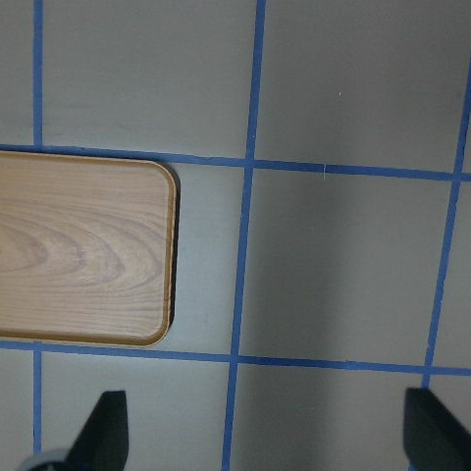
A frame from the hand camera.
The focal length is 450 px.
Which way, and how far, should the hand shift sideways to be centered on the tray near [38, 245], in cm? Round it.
That's 23 cm to the left.
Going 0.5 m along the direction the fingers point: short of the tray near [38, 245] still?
nope
